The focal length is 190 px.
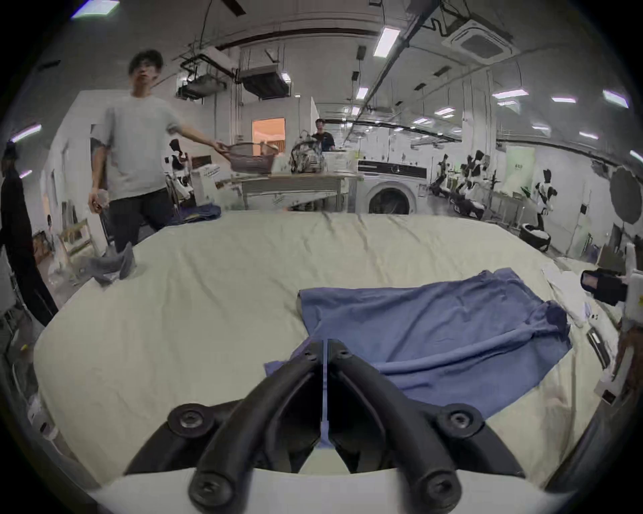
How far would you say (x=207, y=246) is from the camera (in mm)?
545

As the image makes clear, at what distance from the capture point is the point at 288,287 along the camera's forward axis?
0.38 m

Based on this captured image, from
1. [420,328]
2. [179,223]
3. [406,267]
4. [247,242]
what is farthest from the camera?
[179,223]

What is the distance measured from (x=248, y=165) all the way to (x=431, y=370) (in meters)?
1.42

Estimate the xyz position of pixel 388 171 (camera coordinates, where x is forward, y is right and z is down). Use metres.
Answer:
(1.285, 0.503, -0.651)

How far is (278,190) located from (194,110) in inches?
213.42

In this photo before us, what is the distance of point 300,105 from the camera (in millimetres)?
4717

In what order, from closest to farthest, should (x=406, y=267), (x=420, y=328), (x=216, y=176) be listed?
(x=420, y=328) < (x=406, y=267) < (x=216, y=176)

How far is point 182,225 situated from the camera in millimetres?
722

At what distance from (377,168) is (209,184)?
1.55m

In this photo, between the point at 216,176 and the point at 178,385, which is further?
the point at 216,176

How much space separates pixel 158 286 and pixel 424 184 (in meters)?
1.68

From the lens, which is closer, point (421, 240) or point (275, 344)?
point (275, 344)

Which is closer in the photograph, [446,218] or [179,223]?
[179,223]

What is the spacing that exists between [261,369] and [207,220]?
790 mm

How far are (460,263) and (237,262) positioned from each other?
634 millimetres

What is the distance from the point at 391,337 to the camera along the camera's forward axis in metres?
0.28

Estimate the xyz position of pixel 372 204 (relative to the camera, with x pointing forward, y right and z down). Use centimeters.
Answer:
(143.8, 40.2, -42.3)

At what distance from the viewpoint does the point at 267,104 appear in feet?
15.42

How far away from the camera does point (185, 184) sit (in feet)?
9.16

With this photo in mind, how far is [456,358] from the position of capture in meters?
0.22

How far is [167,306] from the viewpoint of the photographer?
0.30 meters

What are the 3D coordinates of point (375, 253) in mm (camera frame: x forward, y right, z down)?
(526, 153, -11)
